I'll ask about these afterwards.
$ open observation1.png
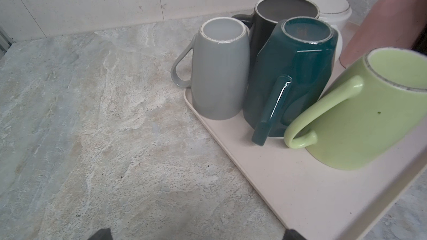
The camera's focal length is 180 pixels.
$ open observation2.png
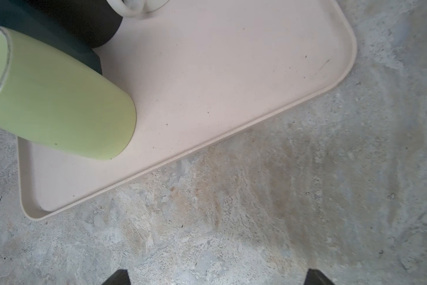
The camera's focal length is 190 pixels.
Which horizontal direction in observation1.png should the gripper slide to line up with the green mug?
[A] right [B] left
[A]
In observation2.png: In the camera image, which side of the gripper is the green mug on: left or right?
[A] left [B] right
[A]
